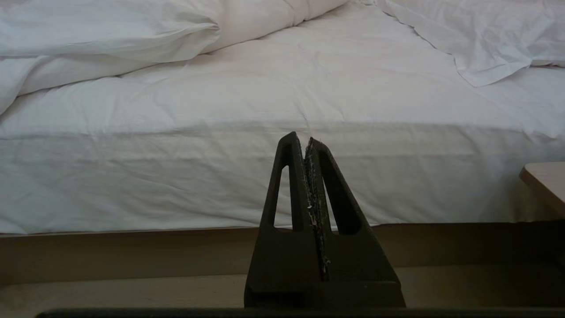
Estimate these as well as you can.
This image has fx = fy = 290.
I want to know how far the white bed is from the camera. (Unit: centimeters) 47.2 cm.
